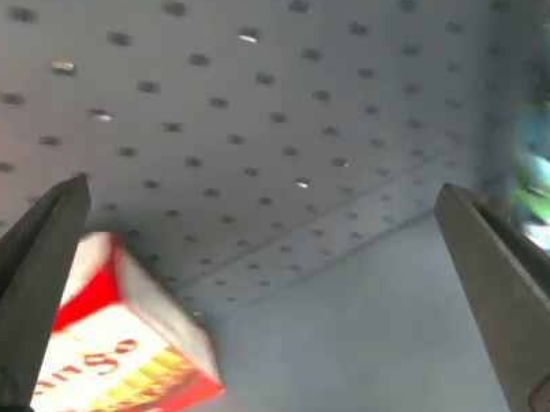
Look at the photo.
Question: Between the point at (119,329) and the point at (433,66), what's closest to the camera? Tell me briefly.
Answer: Pretty sure it's the point at (119,329).

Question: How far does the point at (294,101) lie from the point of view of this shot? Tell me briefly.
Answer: The depth is 0.230 meters.

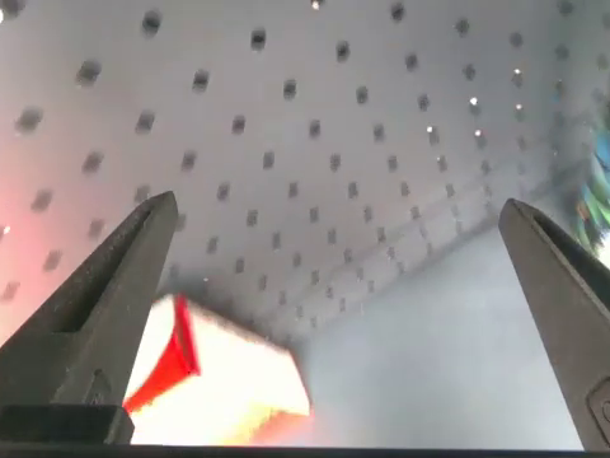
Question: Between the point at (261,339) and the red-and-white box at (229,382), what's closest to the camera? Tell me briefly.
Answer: Pretty sure it's the red-and-white box at (229,382).

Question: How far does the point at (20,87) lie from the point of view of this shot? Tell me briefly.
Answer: The depth is 0.125 meters.

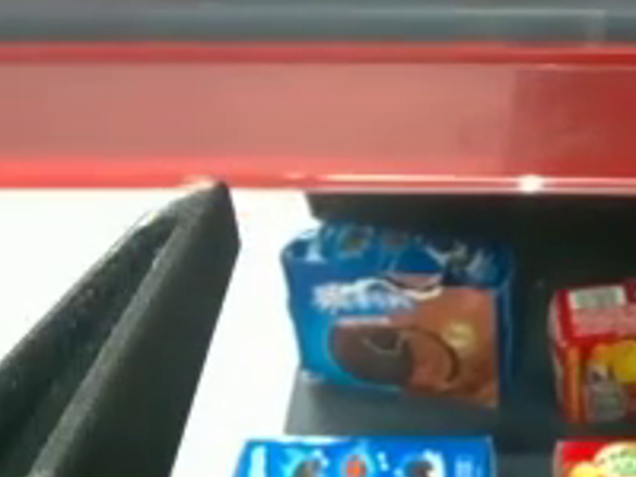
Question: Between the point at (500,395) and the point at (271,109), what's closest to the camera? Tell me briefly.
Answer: Pretty sure it's the point at (271,109).

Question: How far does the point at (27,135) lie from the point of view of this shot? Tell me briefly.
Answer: The depth is 0.305 meters.

